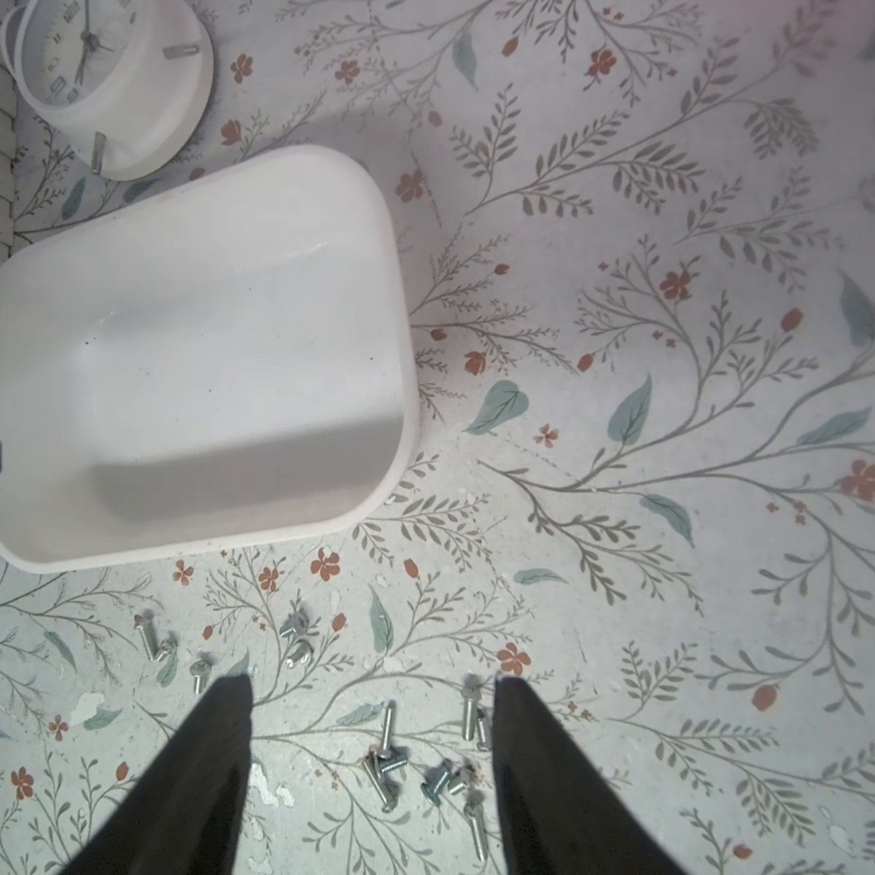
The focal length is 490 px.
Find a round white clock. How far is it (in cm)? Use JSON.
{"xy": [109, 65], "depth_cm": 28.4}
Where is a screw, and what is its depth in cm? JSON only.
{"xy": [386, 791], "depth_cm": 24.8}
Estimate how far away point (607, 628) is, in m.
0.228
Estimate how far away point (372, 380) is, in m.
0.269
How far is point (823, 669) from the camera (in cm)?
20.3
